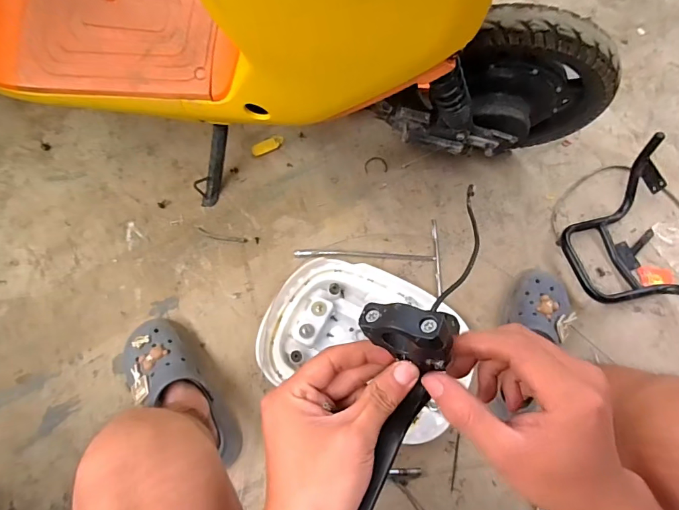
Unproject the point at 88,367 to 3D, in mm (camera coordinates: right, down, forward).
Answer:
(-424, 191, 728)

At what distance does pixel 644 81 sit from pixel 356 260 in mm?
866

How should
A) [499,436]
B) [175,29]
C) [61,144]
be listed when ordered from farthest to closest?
[61,144] → [175,29] → [499,436]

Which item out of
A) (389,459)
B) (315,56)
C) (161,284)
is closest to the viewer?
(389,459)

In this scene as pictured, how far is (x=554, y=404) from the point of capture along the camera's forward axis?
0.685 feet

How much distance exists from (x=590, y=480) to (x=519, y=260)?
0.659 m

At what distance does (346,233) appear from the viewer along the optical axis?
0.851 meters

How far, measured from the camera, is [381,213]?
34.43 inches

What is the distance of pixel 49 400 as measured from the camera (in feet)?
2.297

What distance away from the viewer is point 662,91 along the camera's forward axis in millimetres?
1016

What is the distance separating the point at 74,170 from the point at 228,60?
1.461ft

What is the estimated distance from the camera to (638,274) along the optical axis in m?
0.797

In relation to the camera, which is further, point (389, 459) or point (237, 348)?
point (237, 348)

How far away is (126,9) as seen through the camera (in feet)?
2.403

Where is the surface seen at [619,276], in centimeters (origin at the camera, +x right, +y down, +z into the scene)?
(55.1, 4.3, 80.1)

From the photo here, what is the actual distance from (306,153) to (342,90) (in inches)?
13.61

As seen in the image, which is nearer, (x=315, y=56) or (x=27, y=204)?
(x=315, y=56)

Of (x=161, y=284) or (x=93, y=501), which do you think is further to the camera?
(x=161, y=284)

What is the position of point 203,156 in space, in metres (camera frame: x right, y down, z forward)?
(-0.288, -0.207, 0.931)

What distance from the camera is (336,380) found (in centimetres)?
26.8

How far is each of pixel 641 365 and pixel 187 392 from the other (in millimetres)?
782

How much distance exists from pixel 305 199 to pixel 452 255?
1.052ft

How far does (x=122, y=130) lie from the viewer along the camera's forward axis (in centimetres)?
95.3
